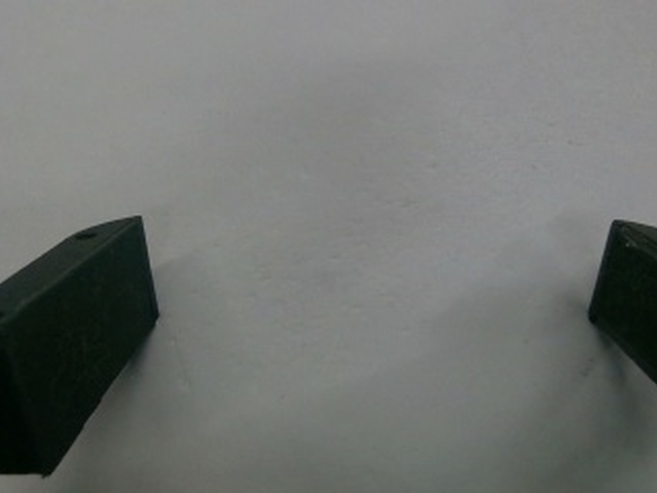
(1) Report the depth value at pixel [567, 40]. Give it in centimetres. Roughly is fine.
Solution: 13 cm.
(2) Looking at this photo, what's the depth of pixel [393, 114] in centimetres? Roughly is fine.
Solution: 12 cm.
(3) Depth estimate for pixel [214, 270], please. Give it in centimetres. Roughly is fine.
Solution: 11 cm.
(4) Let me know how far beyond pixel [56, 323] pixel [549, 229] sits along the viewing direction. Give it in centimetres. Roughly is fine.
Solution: 4 cm.
